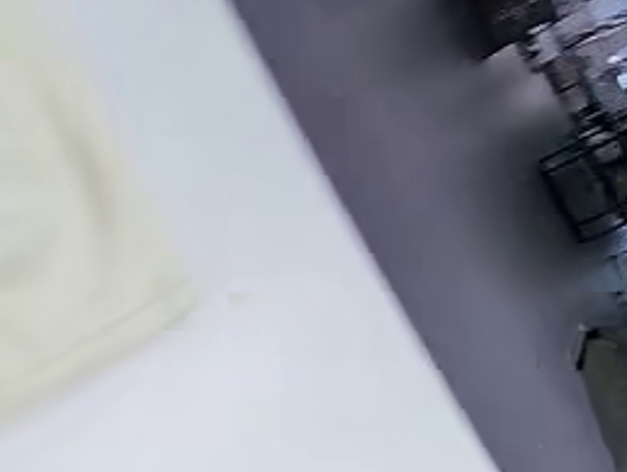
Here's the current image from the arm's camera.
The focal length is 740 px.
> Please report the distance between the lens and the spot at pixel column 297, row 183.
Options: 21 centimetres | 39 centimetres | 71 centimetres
39 centimetres
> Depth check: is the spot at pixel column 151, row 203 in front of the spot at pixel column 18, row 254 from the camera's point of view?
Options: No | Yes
No
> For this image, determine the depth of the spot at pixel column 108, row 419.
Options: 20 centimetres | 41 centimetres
20 centimetres
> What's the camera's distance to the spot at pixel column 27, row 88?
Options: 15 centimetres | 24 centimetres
24 centimetres
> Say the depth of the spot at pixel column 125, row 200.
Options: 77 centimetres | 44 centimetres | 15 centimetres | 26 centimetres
26 centimetres
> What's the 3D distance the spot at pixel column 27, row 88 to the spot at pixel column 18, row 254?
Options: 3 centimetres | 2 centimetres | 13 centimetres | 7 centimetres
7 centimetres
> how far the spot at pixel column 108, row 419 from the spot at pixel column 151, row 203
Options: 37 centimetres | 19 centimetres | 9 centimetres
9 centimetres
